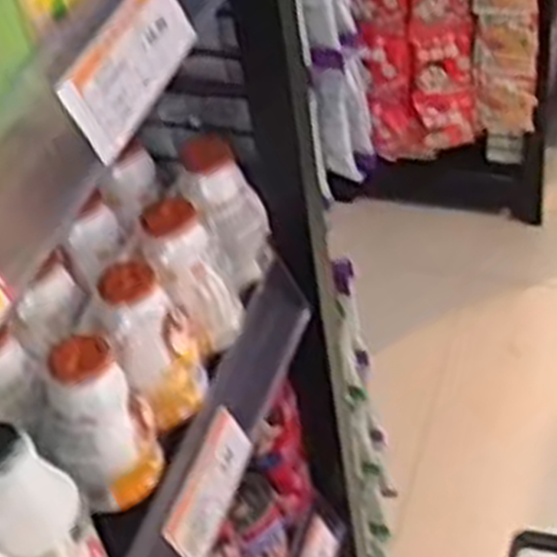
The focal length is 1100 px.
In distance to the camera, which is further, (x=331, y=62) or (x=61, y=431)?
(x=331, y=62)

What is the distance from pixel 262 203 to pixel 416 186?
1.443 m

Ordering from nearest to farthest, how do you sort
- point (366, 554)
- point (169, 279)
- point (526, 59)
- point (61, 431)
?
point (61, 431) → point (169, 279) → point (366, 554) → point (526, 59)

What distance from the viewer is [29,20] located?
0.452m

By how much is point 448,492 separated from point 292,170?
167.6 centimetres

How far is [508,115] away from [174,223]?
4.278 feet

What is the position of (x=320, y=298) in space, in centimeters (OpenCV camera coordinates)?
(3.0, 1.4, 78.7)

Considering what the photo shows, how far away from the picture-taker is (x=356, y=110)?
2.591ft

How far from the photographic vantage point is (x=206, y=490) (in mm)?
660

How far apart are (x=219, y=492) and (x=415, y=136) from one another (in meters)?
1.360

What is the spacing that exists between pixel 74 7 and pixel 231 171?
234 millimetres

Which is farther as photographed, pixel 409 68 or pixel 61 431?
pixel 409 68

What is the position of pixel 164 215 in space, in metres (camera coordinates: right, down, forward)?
(-0.067, -0.038, 0.664)

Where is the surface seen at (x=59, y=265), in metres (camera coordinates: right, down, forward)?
(-0.127, -0.008, 0.656)

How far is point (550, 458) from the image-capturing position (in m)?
2.271

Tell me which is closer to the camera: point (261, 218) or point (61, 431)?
point (61, 431)

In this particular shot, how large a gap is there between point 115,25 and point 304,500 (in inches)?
20.90

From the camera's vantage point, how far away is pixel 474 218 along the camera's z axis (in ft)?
7.010

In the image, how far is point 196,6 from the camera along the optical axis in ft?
2.048

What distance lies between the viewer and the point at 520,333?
2.184m

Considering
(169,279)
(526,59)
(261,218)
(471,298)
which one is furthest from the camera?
(471,298)

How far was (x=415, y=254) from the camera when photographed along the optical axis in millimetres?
2168

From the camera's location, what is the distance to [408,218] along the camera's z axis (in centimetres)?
215.6
